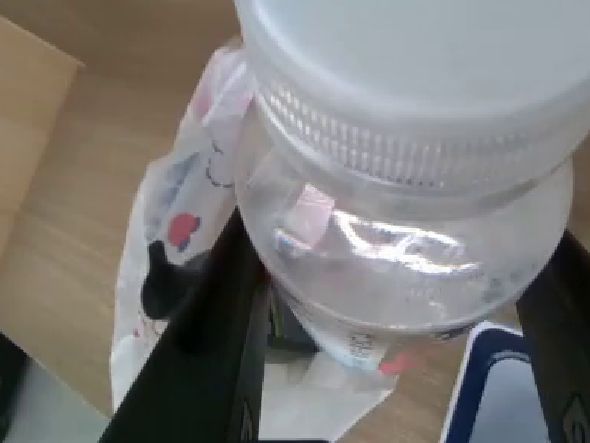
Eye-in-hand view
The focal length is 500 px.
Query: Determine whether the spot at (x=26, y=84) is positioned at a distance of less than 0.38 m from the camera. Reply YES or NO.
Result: NO.
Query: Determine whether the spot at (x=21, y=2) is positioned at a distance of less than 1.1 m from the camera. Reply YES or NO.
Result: YES.
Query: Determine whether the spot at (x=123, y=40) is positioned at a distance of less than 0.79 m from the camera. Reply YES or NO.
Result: YES.
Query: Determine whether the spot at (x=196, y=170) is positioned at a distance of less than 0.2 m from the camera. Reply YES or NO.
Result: NO.
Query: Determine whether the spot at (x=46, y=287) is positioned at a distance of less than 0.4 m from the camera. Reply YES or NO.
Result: NO.
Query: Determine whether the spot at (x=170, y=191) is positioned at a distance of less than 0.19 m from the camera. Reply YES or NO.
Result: NO.
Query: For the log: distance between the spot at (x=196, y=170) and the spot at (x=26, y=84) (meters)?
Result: 0.333
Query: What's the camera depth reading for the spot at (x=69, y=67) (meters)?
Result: 0.634
